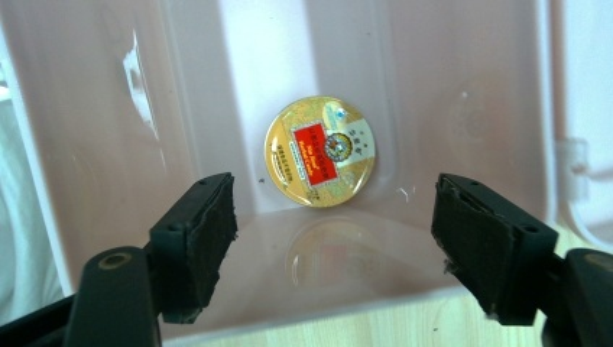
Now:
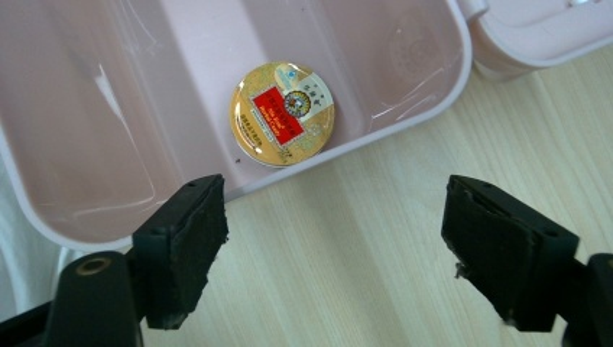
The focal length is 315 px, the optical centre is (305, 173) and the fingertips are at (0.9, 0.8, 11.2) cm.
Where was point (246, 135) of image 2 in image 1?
[278, 167]
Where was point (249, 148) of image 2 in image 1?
[278, 180]
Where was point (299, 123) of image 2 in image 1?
[335, 168]
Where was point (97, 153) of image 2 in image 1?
[116, 142]
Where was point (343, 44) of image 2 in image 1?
[400, 87]
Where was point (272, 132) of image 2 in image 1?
[305, 170]
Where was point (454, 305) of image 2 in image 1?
out of view
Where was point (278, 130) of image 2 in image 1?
[312, 170]
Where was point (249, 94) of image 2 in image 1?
[291, 125]
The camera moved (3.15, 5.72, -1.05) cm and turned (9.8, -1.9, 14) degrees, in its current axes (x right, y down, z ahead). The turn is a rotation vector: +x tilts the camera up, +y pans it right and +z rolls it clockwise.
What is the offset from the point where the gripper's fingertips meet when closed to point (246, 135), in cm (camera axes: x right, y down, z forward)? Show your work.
Same point in image 1: (278, 167)
Lens distortion: small
With the camera's turn undone = (278, 167) rotated by (-9.8, 1.9, -14) degrees = (294, 226)
Shift in y = 226 − 135 = 91 px
Pixels from centre = 226 − 173 = 53 px
Depth = (focal length × move down − pixels from centre × move ahead) / shift = (315 × 5.72 − 53 × (-1.05)) / 91 = (1801.8 − (-55.65)) / 91 = 1857.45 / 91 = 20.4 cm
Right of the camera = (x − centre x) × depth / focal length = (246 − 305) × 20.4 / 315 = -3.8 cm
Down from the camera = (y − centre y) × depth / focal length = (135 − 173) × 20.4 / 315 = -2.5 cm
From the fingertips = (right, down, depth) − fingertips = (-3.8, -2.5, 20.4) − (0.9, 0.8, 11.2) = (-4.7, -3.3, 9.2) cm
Between the fingers? no
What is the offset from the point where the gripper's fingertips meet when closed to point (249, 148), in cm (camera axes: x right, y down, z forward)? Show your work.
Same point in image 1: (278, 180)
Lens distortion: small
With the camera's turn undone = (278, 180) rotated by (-9.8, 1.9, -14) degrees = (297, 239)
Shift in y = 239 − 148 = 91 px
Pixels from centre = 239 − 173 = 66 px
Depth = (focal length × move down − pixels from centre × move ahead) / shift = (315 × 5.72 − 66 × (-1.05)) / 91 = (1801.8 − (-69.3)) / 91 = 1871.1 / 91 = 20.6 cm
Right of the camera = (x − centre x) × depth / focal length = (249 − 305) × 20.6 / 315 = -3.7 cm
Down from the camera = (y − centre y) × depth / focal length = (148 − 173) × 20.6 / 315 = -1.6 cm
From the fingertips = (right, down, depth) − fingertips = (-3.7, -1.6, 20.6) − (0.9, 0.8, 11.2) = (-4.6, -2.4, 9.4) cm
Between the fingers? no
